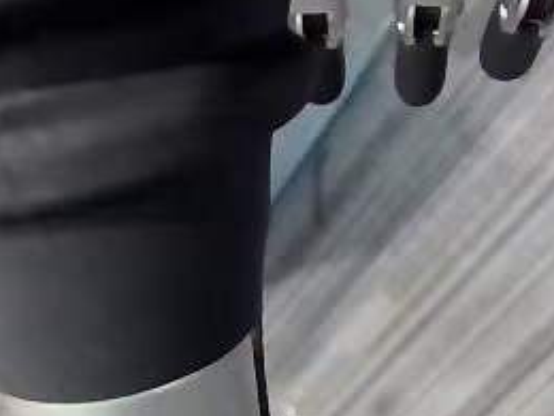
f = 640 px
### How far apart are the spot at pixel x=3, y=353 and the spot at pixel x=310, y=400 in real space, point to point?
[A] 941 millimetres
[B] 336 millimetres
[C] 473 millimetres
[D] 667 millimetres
D

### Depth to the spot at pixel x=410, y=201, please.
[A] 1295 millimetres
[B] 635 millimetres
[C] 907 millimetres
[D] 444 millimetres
B

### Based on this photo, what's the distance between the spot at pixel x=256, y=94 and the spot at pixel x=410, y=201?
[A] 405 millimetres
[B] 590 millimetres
B

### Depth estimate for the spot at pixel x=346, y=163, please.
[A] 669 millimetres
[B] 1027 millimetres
A

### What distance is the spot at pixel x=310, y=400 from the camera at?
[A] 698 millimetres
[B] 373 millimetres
A

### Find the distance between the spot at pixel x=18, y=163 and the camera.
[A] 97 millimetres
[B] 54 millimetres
B

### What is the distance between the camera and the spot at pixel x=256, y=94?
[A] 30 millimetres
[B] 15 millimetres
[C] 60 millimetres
C

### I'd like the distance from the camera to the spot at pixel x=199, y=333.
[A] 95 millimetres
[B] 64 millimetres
B

